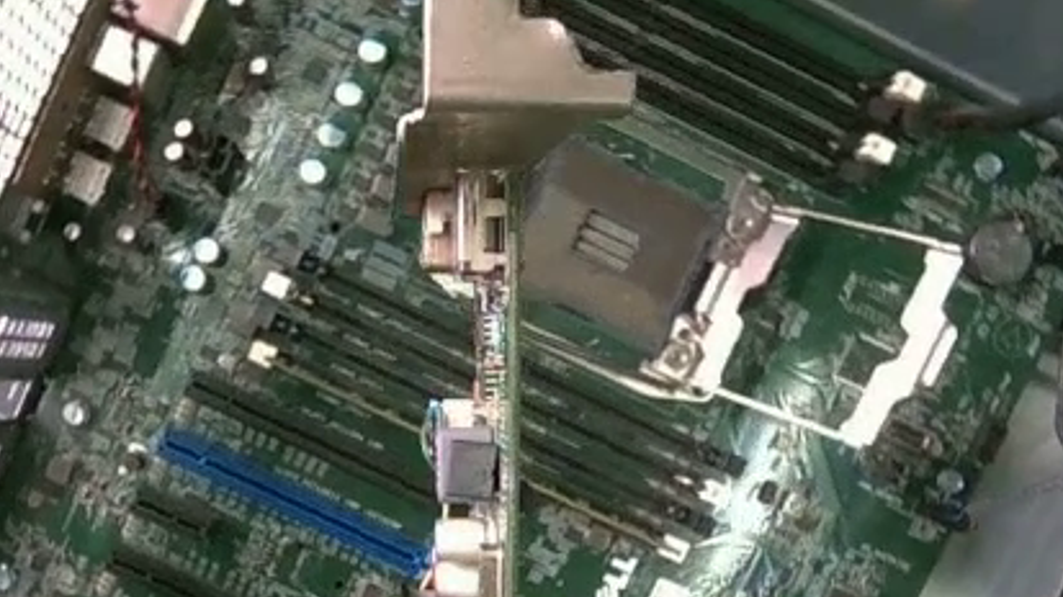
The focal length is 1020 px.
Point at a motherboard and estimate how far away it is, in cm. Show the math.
Position in the image: (199, 554)
Endpoints: (72, 235), (923, 588)
Span in pixels = sqrt((923 - 72)^2 + (588 - 235)^2) = 921 px
True span: about 29.6 cm
Distance from the camera = focal length * true span / span in pixels = 1020 * 29.6 / 921 = 32.8 cm
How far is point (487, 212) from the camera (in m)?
0.140
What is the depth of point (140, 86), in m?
0.287
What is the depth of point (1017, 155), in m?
0.319
